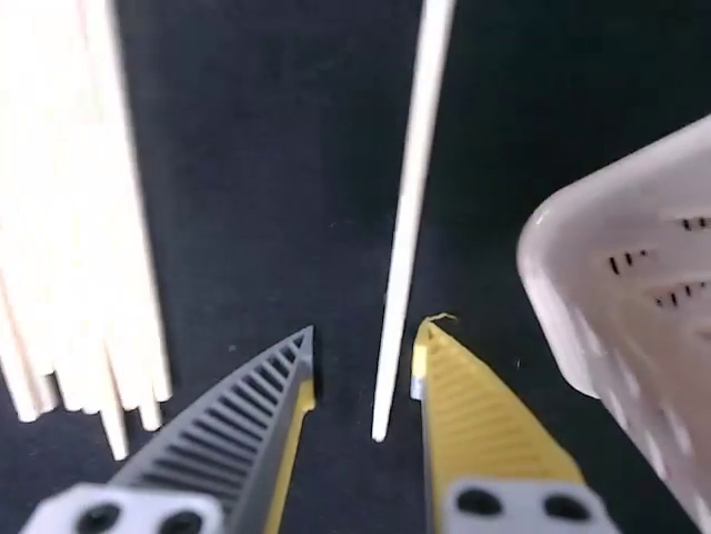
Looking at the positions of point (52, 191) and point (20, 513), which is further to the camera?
point (20, 513)

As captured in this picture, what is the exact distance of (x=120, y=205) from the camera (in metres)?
0.136

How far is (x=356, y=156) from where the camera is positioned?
0.131m

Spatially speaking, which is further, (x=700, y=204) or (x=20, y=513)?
(x=20, y=513)

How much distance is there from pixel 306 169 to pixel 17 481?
0.535ft

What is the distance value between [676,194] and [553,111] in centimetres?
4.0

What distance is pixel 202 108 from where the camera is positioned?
0.126 metres

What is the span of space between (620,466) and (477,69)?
5.97 inches

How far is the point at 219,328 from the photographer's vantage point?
0.510 feet

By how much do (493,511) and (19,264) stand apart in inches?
5.44

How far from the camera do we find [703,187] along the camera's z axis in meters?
0.131

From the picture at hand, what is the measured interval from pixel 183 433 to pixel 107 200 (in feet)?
0.239

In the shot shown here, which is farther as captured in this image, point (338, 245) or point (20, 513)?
point (20, 513)

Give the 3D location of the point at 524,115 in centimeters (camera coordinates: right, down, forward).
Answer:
(4.5, -3.6, 12.7)

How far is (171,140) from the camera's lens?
0.425 ft

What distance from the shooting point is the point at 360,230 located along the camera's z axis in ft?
0.462

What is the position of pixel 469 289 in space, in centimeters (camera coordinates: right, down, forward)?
(3.7, 0.9, 14.9)

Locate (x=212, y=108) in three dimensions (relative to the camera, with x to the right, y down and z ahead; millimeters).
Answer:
(-33, -38, 126)

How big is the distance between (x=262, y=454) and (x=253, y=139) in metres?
0.077

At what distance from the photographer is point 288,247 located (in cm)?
14.3

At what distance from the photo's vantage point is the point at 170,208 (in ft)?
0.452
